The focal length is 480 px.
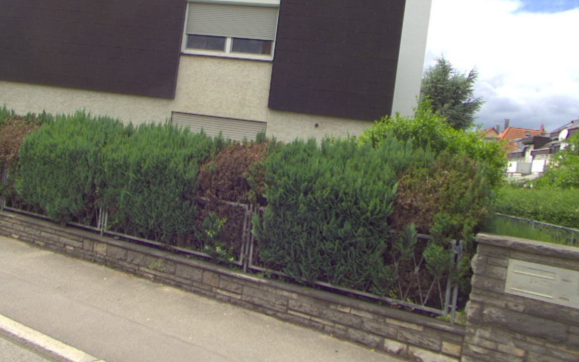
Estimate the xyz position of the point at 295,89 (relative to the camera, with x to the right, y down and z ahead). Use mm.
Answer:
(108, -2039, 11230)

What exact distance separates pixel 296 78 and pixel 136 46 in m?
4.03

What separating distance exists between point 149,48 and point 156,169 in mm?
6994

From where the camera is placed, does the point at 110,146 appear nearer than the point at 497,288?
No

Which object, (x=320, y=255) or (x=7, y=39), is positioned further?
(x=7, y=39)

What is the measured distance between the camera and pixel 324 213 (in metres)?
4.75

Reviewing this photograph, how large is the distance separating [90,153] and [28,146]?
109 cm

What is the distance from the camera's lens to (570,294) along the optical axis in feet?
12.7

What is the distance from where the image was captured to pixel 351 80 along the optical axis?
36.5ft

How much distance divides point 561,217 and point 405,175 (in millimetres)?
14235

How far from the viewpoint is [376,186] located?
467 centimetres

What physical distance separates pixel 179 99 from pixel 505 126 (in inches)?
2415

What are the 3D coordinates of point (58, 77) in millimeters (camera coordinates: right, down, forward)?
(-5920, -2554, 11725)

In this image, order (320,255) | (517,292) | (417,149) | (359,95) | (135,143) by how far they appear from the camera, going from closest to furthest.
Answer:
(517,292) < (320,255) < (417,149) < (135,143) < (359,95)

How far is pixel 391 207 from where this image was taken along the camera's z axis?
4520mm

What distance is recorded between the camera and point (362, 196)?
463cm

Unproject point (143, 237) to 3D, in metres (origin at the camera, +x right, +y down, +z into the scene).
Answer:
(-1.82, 0.68, 5.84)

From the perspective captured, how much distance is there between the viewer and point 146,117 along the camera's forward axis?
38.3 feet

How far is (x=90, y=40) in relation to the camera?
38.2 ft

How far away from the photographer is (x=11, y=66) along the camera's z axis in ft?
38.8

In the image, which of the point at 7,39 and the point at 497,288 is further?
the point at 7,39

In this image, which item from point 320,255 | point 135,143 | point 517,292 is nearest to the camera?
point 517,292

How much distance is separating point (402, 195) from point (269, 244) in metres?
1.38
